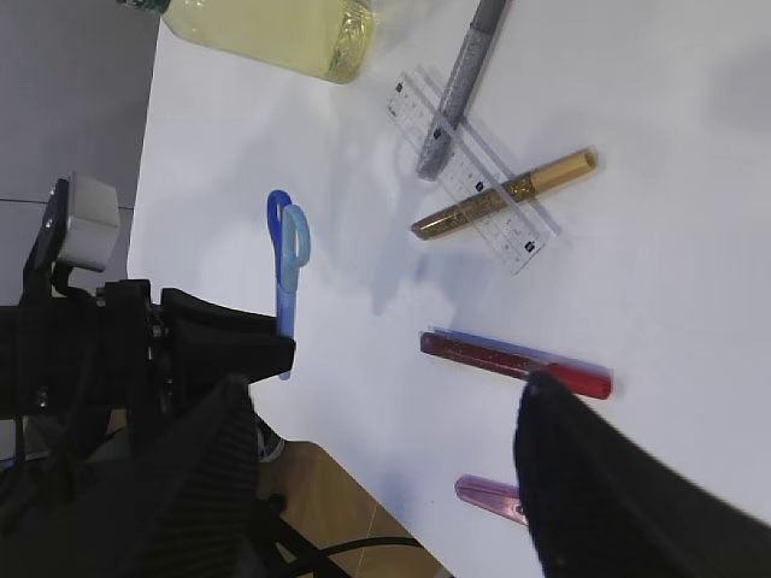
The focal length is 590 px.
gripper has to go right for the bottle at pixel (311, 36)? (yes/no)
No.
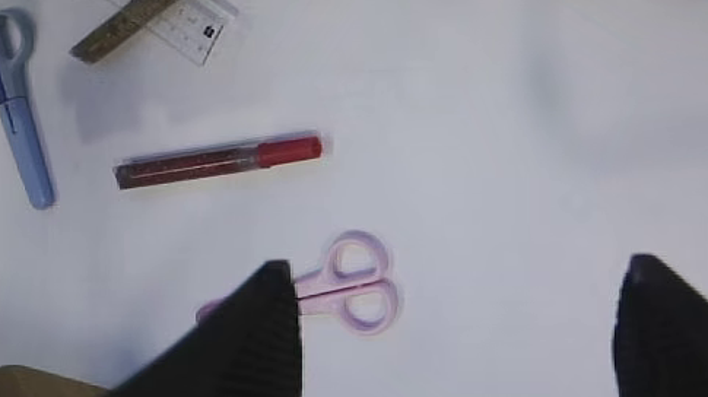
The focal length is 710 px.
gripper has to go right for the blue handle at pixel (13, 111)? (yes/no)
No.
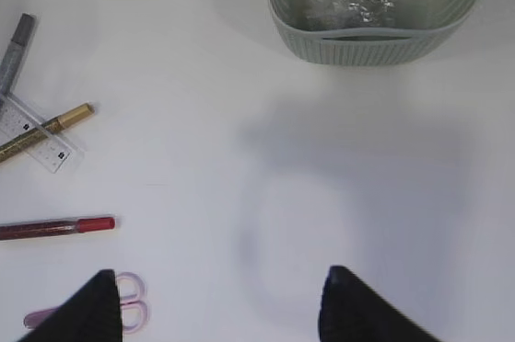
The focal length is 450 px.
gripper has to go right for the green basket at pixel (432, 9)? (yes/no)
Yes.
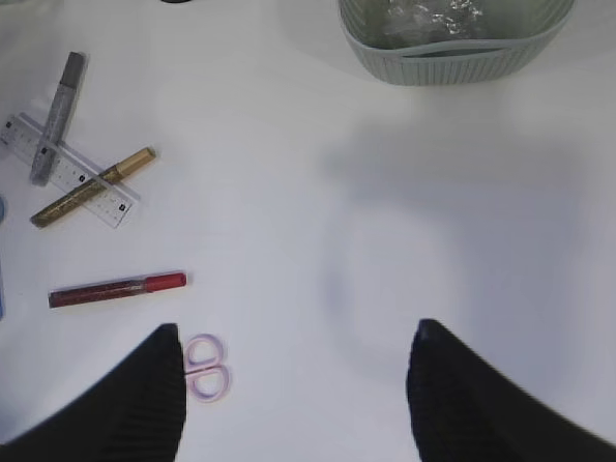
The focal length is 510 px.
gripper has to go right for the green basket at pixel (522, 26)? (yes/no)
Yes.
